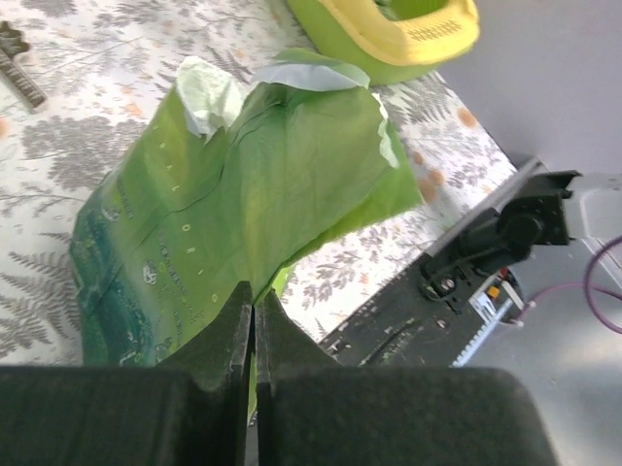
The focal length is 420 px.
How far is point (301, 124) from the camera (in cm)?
15.7
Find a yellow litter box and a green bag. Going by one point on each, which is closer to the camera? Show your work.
Yellow litter box: at (395, 36), depth ≈ 53.4 cm
Green bag: at (252, 175), depth ≈ 16.0 cm
Compare the depths: 16.0 < 53.4
Answer: green bag
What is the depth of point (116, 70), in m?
0.472
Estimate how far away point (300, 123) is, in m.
0.158
